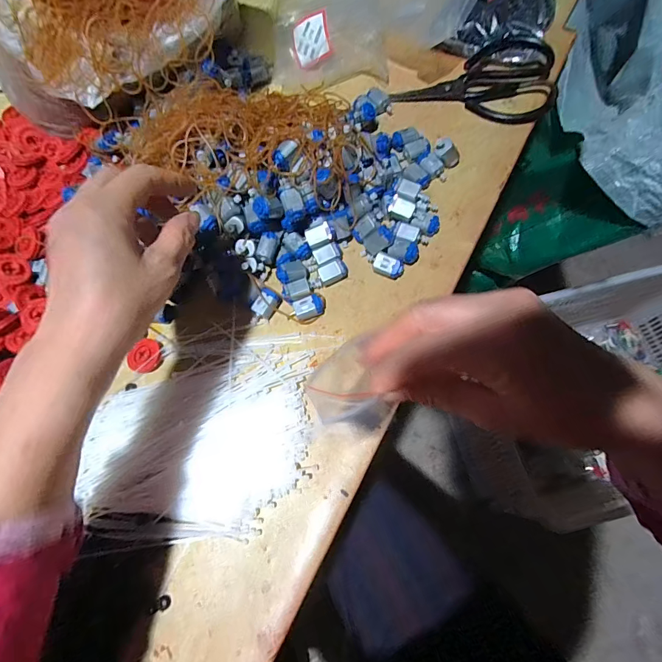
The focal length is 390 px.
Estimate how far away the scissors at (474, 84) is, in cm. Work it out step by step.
Edges: (389, 96), (555, 96)
Physical size across the view ≈ 18.7 cm
Apparent size = 555 - 389 = 166 px
Distance from the camera = focal length · physical size / apparent size = 390 · 18.7 / 166 = 43.9 cm
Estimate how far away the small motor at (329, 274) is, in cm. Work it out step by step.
Edges: (311, 283), (346, 266)
Physical size across the view ≈ 3.8 cm
Apparent size = √((346 - 311)² + (283 - 266)²) = 39 px
Distance from the camera = focal length · physical size / apparent size = 390 · 3.8 / 39 = 38.0 cm
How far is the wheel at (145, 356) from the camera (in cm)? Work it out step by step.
Edges: (126, 358), (163, 358)
Physical size across the view ≈ 3.4 cm
Apparent size = 163 - 126 = 37 px
Distance from the camera = focal length · physical size / apparent size = 390 · 3.4 / 37 = 35.8 cm
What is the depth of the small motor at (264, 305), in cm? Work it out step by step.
Edges: (273, 291), (257, 318)
Physical size across the view ≈ 3.1 cm
Apparent size = √((273 - 257)² + (318 - 291)²) = 31 px
Distance from the camera = focal length · physical size / apparent size = 390 · 3.1 / 31 = 39.0 cm
